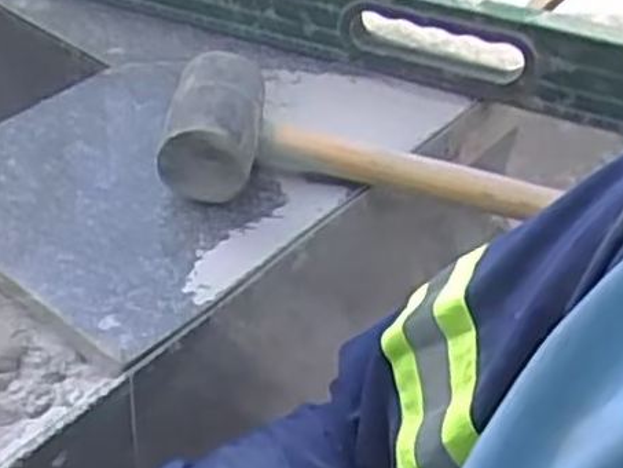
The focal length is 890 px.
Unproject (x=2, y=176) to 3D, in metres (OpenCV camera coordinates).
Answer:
(-0.181, -0.034, 0.504)

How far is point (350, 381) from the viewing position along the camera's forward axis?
0.43m

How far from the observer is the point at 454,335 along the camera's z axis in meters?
0.39

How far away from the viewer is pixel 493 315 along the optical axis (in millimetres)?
371

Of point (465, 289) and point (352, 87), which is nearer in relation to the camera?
point (465, 289)

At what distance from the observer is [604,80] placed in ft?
1.86

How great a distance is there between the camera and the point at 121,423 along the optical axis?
42.3 centimetres

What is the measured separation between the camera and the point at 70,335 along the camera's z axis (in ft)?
1.43

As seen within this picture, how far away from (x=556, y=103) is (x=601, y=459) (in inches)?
14.43

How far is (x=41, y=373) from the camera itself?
1.421 feet

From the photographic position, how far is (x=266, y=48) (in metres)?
0.62

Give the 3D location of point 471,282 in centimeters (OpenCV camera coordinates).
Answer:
(6.4, 2.1, 38.2)

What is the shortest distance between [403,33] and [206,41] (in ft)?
0.44

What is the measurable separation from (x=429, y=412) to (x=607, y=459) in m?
0.14

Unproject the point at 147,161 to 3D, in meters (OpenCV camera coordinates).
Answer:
(-0.098, -0.043, 0.523)

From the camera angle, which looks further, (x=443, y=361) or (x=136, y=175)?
(x=136, y=175)

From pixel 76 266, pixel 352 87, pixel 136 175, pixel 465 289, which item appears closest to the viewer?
pixel 465 289

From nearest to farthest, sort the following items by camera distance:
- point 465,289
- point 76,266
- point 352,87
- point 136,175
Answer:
point 465,289, point 76,266, point 136,175, point 352,87

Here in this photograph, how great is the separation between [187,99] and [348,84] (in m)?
0.15

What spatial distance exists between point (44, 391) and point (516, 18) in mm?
353

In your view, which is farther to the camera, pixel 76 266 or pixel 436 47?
pixel 436 47

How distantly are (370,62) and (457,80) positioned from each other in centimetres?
5.7

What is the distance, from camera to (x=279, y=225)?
0.49m
